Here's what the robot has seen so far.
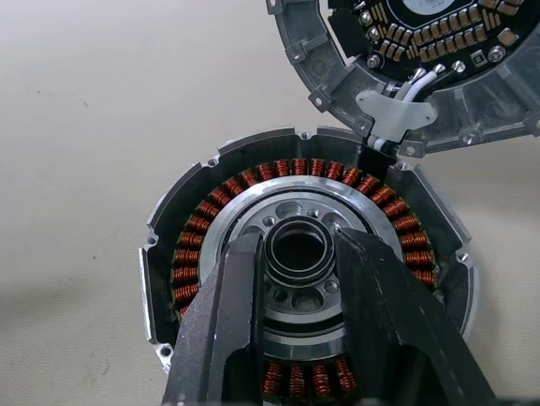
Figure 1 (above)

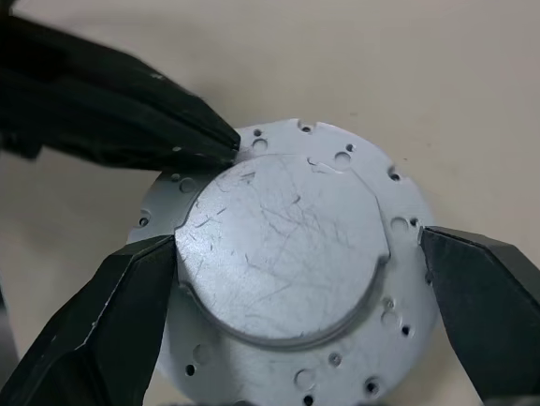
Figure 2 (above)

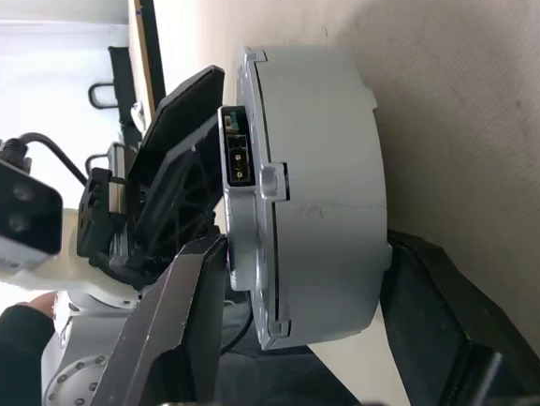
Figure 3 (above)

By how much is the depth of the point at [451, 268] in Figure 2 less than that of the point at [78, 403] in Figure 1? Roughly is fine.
1 inch.
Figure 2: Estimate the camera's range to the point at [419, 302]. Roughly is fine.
About 4 inches.
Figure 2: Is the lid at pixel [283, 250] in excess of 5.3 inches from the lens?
No.
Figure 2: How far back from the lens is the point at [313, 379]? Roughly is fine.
About 3 inches.
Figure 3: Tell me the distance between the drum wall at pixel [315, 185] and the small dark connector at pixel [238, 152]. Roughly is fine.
About 1 inch.
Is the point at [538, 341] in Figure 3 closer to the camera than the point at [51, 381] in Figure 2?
No.
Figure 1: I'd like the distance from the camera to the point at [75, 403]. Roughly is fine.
About 4 inches.
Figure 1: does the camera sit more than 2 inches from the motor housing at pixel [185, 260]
Yes.
